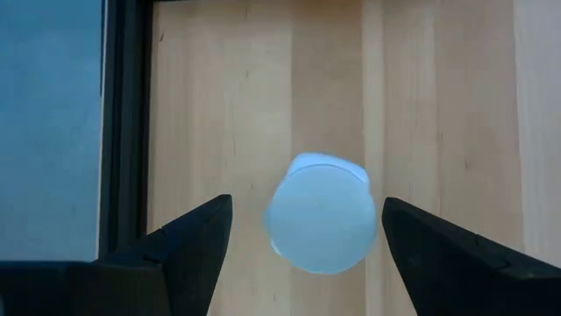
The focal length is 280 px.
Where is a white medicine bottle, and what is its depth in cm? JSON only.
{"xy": [322, 213], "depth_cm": 9.8}
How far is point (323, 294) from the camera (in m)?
0.178
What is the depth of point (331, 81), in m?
0.185
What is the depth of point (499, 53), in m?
0.176
